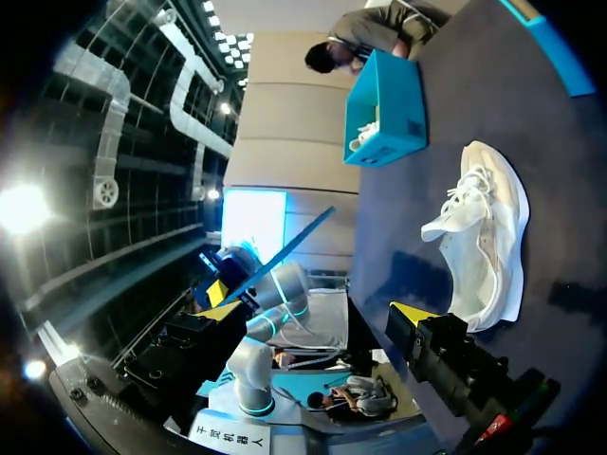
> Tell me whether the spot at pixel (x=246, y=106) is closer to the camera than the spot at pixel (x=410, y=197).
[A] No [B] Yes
A
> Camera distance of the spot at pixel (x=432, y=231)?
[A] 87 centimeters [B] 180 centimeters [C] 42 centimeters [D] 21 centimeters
D
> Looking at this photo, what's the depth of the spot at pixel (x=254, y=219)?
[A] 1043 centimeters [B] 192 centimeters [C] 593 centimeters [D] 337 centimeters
B
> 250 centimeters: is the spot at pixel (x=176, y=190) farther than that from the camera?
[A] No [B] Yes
B
